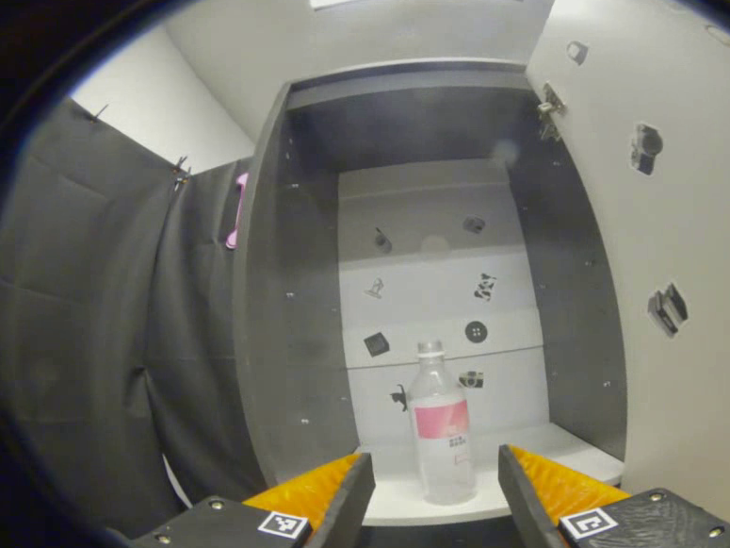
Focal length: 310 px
How far apart, point to point, are the spot at pixel x=425, y=421 and the bottle at x=443, y=424 (centimeters)? No need to be exact.
Straight line: 2 cm.
Estimate the true distance between the spot at pixel x=634, y=485 and the spot at pixel x=668, y=284. (in centimeters) No need to be exact.
Roughly 24 cm.
Is the gap between the camera and the bottle at x=443, y=424 smaller than 10 cm?
No
What's the distance to the spot at pixel x=634, y=485 from the camera position (centimeters)? No need to be exact.
13 cm from the camera.
Between the spot at pixel x=579, y=247 and the spot at pixel x=661, y=371, how far is it (centimeters)? No need to be exact.
Roughly 22 cm.
Of the spot at pixel x=579, y=247 and the spot at pixel x=349, y=363, which lies nearer to the camera?
The spot at pixel x=579, y=247 is the nearer one.
Is the spot at pixel x=661, y=371 less than 5.7 cm from the camera?
No
